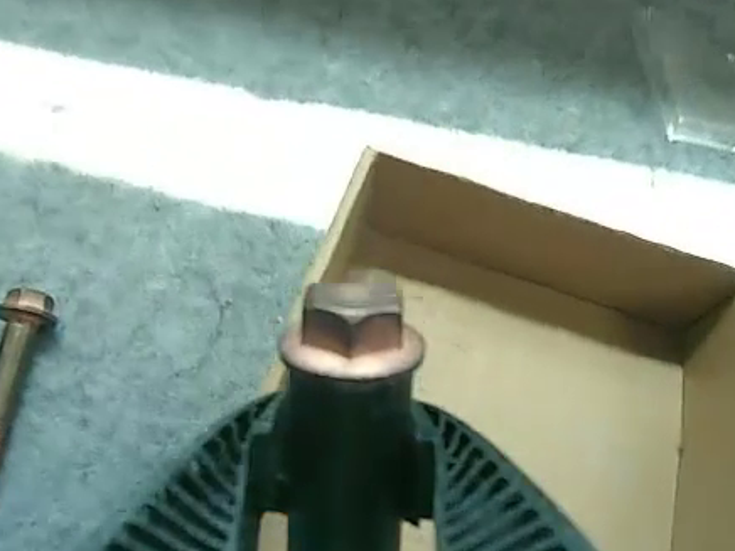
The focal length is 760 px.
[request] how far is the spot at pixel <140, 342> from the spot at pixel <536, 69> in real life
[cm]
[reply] around 22.9 cm
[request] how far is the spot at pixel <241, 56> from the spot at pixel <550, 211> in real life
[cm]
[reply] around 16.5 cm
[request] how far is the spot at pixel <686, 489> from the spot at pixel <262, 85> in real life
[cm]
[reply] around 23.9 cm
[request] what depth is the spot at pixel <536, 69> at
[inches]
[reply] around 14.7 in
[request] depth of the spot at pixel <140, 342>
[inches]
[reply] around 10.7 in
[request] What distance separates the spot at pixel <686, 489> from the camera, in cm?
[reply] around 26.6 cm
